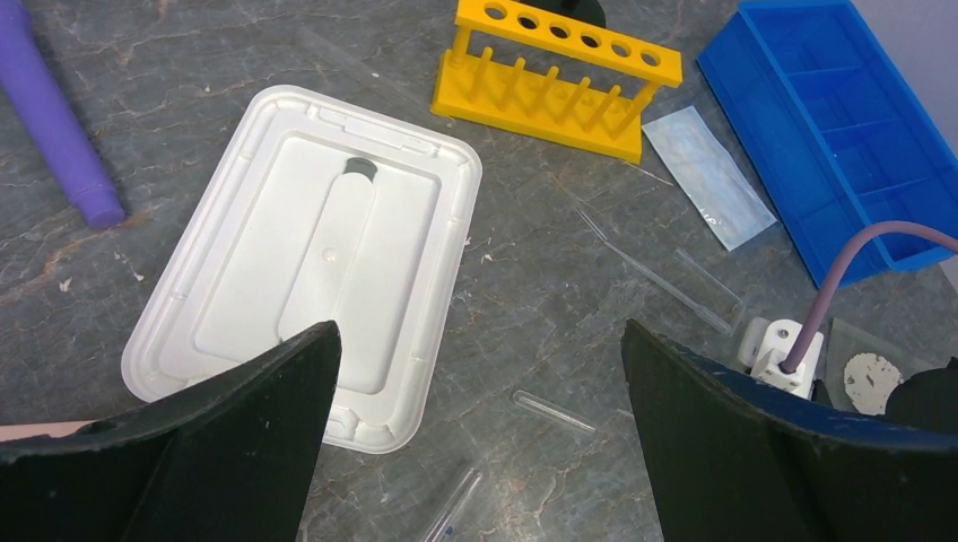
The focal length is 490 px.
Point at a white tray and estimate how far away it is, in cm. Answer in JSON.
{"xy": [226, 282], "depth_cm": 39.0}
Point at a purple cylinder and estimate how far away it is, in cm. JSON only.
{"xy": [51, 113], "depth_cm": 37.5}
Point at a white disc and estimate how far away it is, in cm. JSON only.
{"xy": [869, 379], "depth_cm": 52.2}
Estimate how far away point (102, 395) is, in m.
0.345
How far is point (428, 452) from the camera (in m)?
0.387
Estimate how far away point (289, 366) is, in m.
0.110
